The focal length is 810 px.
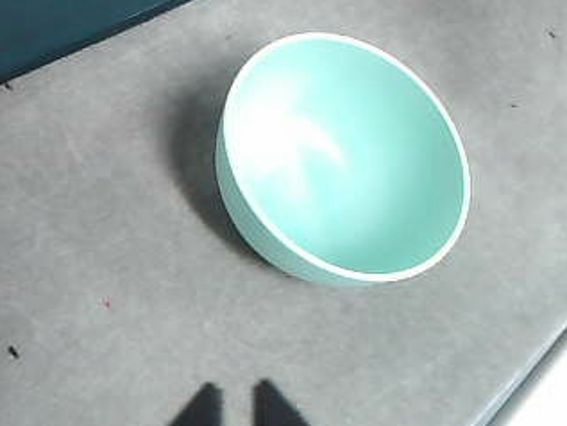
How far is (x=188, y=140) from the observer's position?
1.285 ft

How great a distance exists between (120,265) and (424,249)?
0.138 m

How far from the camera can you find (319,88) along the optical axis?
405 mm

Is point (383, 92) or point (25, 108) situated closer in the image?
point (25, 108)

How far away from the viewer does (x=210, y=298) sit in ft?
1.193

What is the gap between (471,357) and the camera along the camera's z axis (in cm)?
40.9

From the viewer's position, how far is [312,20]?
45.7 cm

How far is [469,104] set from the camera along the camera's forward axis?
1.576 ft

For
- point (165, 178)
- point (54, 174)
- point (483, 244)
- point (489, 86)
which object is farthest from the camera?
point (489, 86)

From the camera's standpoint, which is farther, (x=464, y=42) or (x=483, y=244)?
(x=464, y=42)

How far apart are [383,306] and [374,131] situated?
88 mm

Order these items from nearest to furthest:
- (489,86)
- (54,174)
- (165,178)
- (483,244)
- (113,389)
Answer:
(113,389) < (54,174) < (165,178) < (483,244) < (489,86)

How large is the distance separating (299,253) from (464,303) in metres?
0.122

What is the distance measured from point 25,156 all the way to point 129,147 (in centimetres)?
4.8

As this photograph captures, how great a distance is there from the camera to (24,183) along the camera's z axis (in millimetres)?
348

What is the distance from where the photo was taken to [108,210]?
14.14 inches

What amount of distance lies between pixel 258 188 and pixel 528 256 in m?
0.159

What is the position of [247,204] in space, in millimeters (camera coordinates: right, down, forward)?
(-15, -3, 338)

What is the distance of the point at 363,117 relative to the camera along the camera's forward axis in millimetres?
413

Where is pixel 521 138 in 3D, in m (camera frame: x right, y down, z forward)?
(0.139, -0.044, 0.486)

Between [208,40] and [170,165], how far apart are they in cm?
7.9

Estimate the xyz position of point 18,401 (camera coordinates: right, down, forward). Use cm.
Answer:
(-10.3, 7.4, 31.2)
